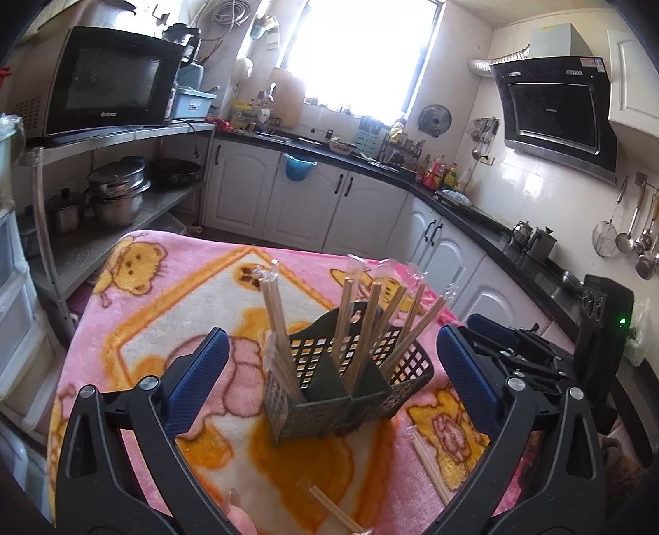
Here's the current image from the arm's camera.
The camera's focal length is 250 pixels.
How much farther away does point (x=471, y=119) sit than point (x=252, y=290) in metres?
1.24
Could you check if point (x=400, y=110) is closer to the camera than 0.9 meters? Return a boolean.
False
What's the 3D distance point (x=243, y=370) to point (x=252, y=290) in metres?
0.18
